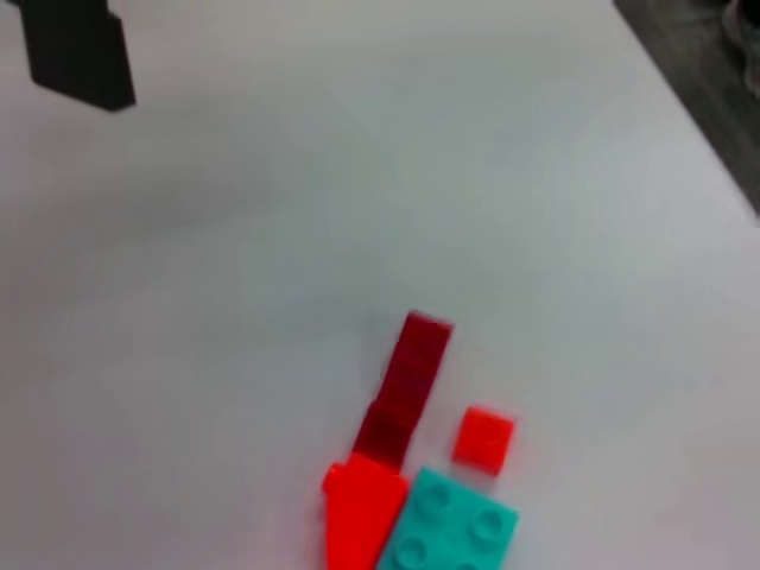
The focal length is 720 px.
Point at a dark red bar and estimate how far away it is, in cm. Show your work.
Location: (410, 381)
Endpoints: (375, 460), (431, 318)
Apparent size = √((431 - 375)² + (460 - 318)²) = 153 px
True size ≈ 4.8 cm
Depth = focal length × true size / apparent size = 720 × 4.8 / 153 = 22.6 cm
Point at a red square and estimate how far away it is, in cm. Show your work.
Location: (485, 437)
Endpoints: (472, 469), (493, 414)
Apparent size = √((493 - 472)² + (469 - 414)²) = 59 px
True size ≈ 1.8 cm
Depth = focal length × true size / apparent size = 720 × 1.8 / 59 = 22.0 cm
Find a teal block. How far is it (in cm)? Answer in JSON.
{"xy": [450, 533], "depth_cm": 20.2}
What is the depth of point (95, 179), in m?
0.274
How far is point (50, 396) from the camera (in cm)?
23.1
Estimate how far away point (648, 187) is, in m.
0.269
